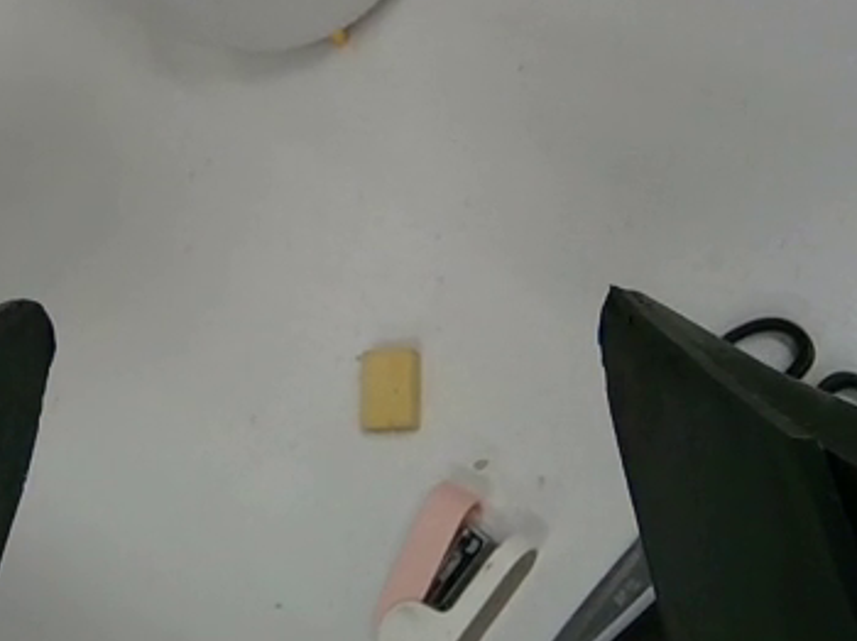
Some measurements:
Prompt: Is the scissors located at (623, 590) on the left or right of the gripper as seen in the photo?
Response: Right, I think.

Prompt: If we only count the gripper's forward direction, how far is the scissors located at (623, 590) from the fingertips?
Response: About 0.028 metres, forward only.

